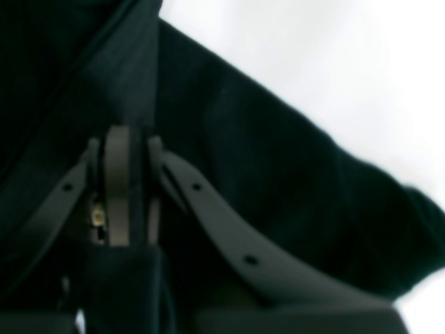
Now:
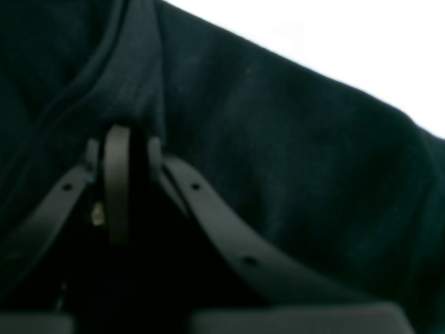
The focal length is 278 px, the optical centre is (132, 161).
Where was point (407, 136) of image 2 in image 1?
moved
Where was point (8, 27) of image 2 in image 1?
out of view
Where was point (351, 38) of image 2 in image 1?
out of view
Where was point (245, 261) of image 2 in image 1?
on the gripper
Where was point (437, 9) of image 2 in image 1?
out of view
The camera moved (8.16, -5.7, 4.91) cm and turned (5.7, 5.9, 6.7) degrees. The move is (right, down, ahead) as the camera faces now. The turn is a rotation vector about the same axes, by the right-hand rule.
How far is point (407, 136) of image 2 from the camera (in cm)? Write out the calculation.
In image 1: it moved, so can't triangulate
Depth by eye: about 11.1 cm
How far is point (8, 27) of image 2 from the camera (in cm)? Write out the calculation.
In image 1: out of view, so can't triangulate
Depth by eye: about 12.2 cm
